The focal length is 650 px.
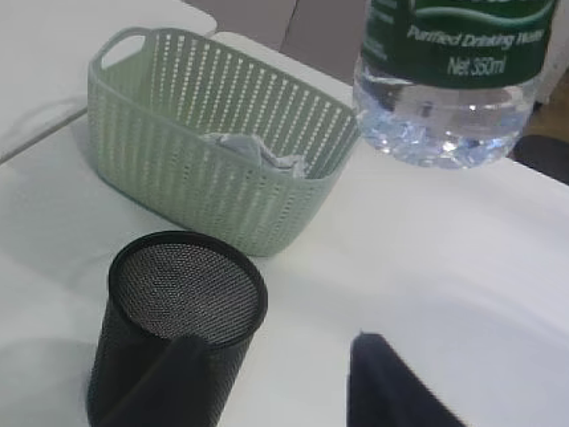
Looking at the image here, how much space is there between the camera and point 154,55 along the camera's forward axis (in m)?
0.585

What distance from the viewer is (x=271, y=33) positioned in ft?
6.267

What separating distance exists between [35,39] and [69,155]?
20.1 centimetres

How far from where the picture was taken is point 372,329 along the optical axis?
494mm

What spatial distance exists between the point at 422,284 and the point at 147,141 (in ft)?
0.844

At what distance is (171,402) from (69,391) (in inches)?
12.39

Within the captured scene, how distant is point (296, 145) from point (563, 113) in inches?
109.29

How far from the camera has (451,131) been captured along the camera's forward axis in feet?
0.589

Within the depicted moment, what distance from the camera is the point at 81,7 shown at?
0.768 m

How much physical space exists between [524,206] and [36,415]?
0.552 metres

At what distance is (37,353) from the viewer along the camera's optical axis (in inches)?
15.37

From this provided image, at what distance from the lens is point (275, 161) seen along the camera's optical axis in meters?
0.540

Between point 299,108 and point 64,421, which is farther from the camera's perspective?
point 299,108

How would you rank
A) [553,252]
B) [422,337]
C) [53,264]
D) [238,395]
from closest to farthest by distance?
1. [238,395]
2. [53,264]
3. [422,337]
4. [553,252]

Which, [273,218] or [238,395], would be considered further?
[273,218]

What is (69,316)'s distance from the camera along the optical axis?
41.8 cm

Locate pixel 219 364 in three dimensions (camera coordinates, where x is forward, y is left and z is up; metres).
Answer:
(0.317, 0.032, -0.073)

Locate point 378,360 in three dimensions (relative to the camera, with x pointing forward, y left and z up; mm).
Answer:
(106, -15, -24)

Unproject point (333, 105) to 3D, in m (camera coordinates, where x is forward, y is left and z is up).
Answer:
(0.575, -0.043, 0.095)

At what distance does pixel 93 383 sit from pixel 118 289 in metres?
0.082

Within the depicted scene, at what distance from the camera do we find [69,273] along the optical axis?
446 mm

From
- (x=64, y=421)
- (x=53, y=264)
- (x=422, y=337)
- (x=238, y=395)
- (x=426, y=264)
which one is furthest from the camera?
(x=426, y=264)
